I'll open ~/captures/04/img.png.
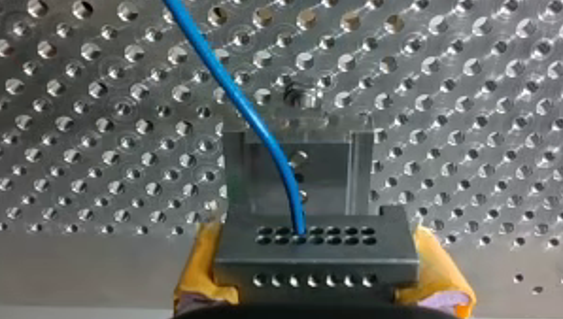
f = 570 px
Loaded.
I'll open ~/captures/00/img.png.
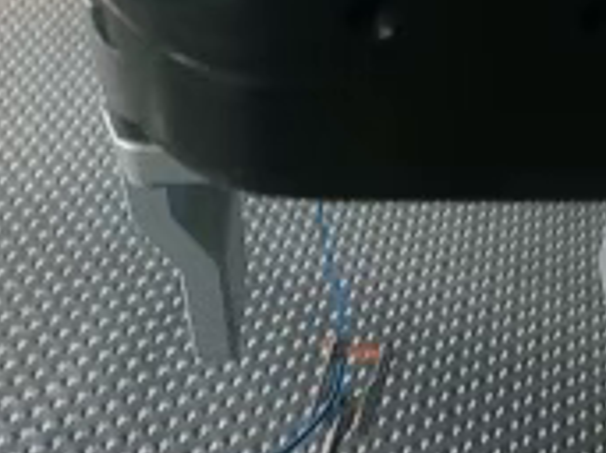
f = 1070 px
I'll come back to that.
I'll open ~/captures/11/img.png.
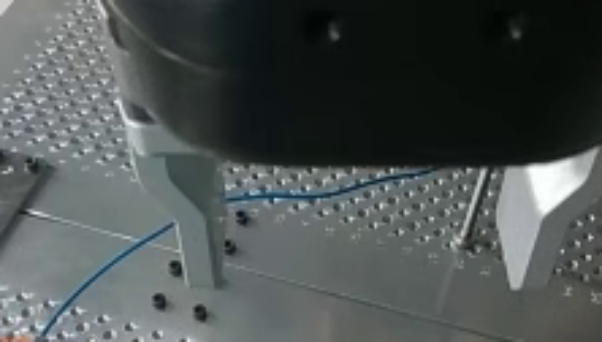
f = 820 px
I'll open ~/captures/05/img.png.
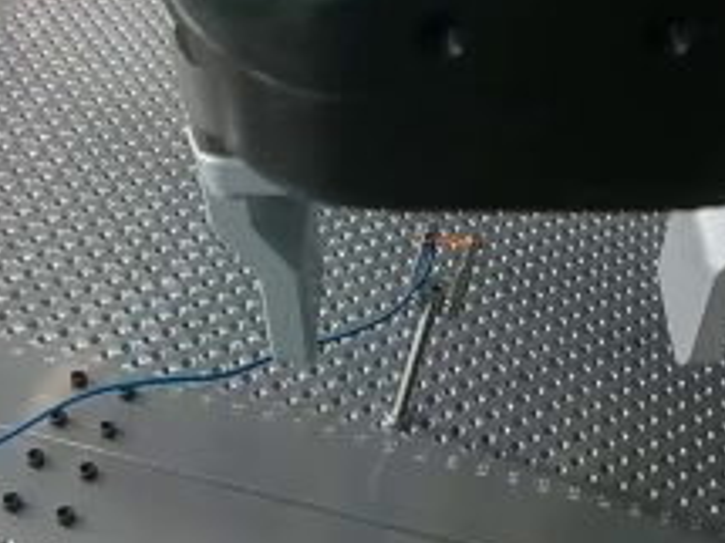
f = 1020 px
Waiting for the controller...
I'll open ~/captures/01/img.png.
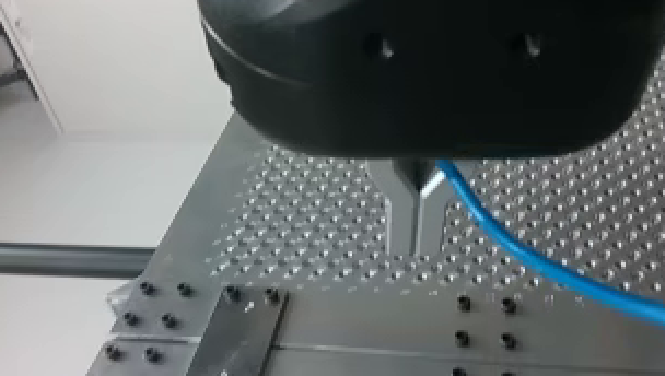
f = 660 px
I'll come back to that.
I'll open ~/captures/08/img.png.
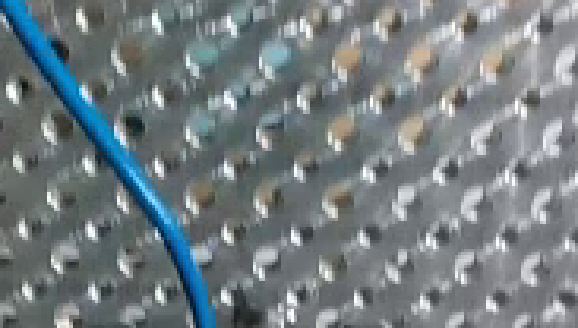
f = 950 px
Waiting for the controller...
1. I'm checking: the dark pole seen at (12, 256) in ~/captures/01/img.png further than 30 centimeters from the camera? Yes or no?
yes
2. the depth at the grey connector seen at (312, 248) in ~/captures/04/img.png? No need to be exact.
12 centimeters
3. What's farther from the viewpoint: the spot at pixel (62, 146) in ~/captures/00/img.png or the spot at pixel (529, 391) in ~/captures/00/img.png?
the spot at pixel (62, 146) in ~/captures/00/img.png
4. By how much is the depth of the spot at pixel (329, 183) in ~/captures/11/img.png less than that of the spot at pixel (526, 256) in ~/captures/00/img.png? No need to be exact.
23 centimeters
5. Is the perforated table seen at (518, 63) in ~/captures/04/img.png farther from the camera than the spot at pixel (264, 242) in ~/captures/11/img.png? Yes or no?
no
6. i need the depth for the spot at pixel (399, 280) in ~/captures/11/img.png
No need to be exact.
59 centimeters
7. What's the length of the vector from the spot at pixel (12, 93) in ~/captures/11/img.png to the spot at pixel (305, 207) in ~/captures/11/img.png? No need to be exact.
27 centimeters
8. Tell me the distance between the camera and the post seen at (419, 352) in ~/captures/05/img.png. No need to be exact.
64 centimeters
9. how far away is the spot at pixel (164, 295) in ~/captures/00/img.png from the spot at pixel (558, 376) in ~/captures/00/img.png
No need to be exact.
29 centimeters
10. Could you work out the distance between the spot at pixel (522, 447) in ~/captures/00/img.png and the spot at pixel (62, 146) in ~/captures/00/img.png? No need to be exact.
44 centimeters
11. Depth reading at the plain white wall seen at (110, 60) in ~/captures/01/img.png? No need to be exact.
182 centimeters
